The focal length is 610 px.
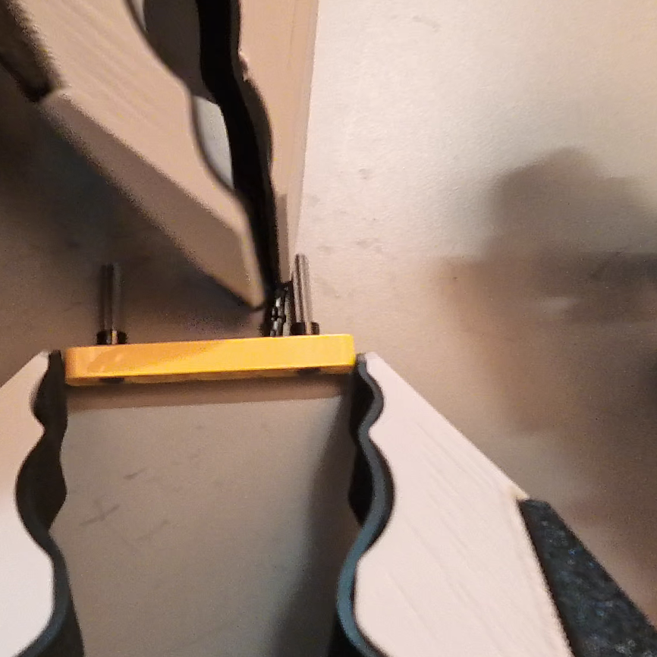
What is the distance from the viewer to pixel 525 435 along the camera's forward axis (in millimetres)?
159

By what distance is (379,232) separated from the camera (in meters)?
0.17

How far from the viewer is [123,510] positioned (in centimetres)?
13.5

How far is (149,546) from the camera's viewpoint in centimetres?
13.3

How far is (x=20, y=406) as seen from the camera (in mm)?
101

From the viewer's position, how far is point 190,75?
0.527 feet

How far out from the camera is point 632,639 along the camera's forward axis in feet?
0.24

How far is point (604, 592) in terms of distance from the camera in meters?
0.08

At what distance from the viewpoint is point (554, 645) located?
0.233ft
